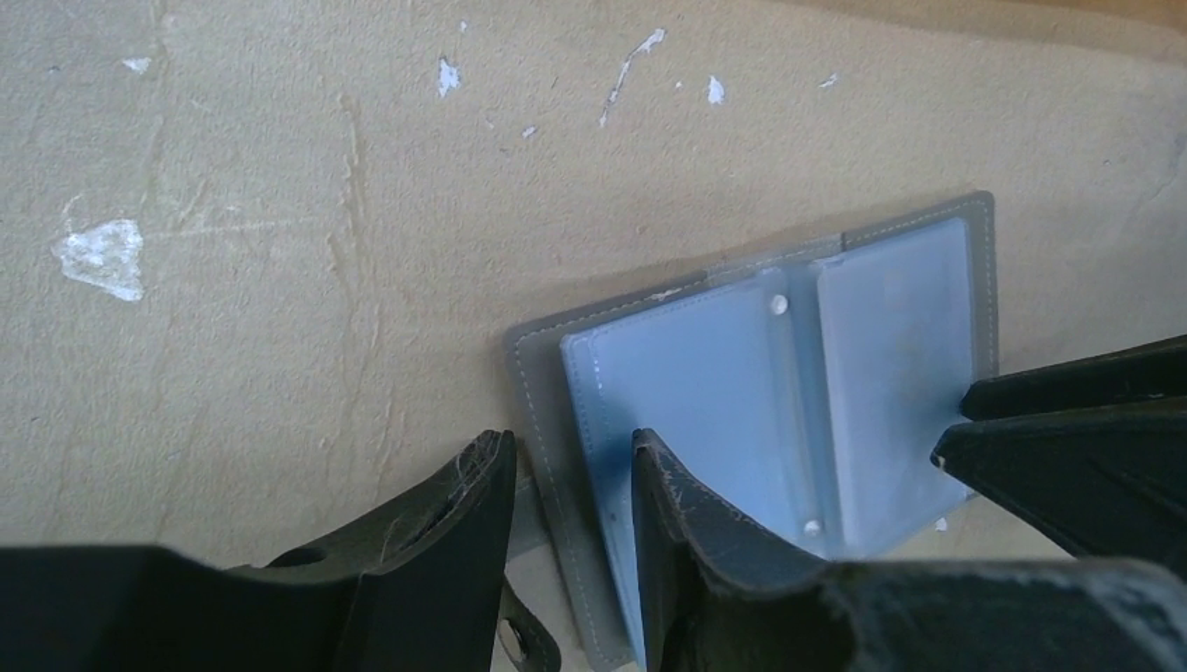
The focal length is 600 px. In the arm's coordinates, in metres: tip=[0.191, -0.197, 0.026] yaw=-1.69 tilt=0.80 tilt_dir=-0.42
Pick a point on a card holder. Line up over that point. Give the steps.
Card holder: at (797, 374)
Going straight down, the gripper lands at: (558, 431)
Gap right in the picture ≈ 0.070 m
Gap up in the picture ≈ 0.013 m
Picture right, in the arm's axes = (cos(yaw), sin(yaw)) = (cos(-1.69), sin(-1.69)) = (-0.119, -0.993)
Picture up, in the arm's axes = (-sin(yaw), cos(yaw)) = (0.993, -0.119)
Move = gap right × picture right + gap up × picture up = 0.070 × (-0.119, -0.993) + 0.013 × (0.993, -0.119) = (0.005, -0.071) m
Target = tip + move = (0.191, -0.197) + (0.005, -0.071) = (0.196, -0.268) m
Distance to move = √(0.005² + (-0.071)²) = 0.071 m
Lined up to begin with (within 0.02 m)? 0.071 ≥ 0.02, so no
